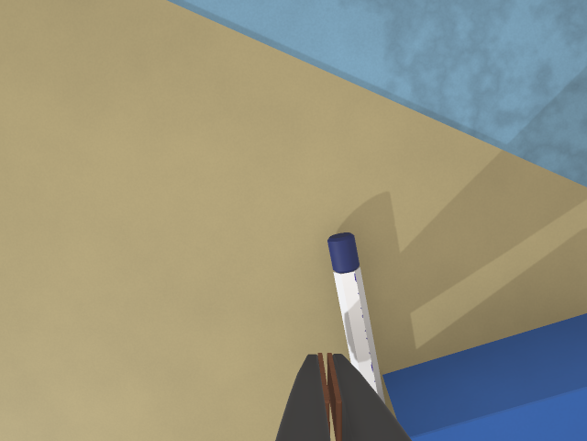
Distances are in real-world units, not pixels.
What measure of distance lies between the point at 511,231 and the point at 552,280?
2.5 cm

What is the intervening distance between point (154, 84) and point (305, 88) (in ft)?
0.182

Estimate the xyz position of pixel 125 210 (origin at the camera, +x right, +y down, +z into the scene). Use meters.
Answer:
(-0.065, -0.004, 0.153)

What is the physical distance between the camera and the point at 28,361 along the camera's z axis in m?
0.165

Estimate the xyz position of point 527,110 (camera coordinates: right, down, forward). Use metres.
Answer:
(0.084, -0.039, 0.142)

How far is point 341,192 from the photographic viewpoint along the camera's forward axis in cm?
14.9

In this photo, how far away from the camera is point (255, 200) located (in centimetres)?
15.1

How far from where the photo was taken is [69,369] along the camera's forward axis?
0.541 ft

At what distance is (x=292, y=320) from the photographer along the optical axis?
0.516 feet

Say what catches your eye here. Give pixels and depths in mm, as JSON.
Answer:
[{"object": "block", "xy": [500, 390], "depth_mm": 128}, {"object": "pencil", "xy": [354, 308], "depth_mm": 146}]

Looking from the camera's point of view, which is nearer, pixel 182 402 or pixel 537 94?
pixel 537 94

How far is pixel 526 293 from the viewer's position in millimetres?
152

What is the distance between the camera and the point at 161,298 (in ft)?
0.519

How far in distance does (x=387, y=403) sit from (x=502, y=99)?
12.5 cm

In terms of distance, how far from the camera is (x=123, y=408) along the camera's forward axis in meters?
0.167

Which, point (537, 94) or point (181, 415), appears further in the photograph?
point (181, 415)

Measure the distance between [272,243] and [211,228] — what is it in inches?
0.96
